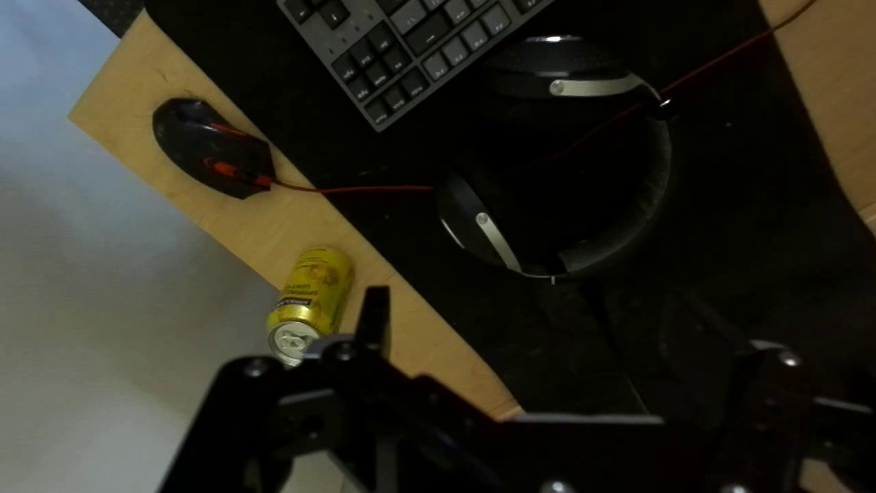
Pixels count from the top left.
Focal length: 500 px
Scanning this photo from bottom to top, which do you reach first, the dark computer mouse located at x=214, y=151 or the can located at x=305, y=315?

the can

Moving the dark computer mouse located at x=214, y=151 away from the photo's centre by pushing: which side is the pusher on, left or right?

right

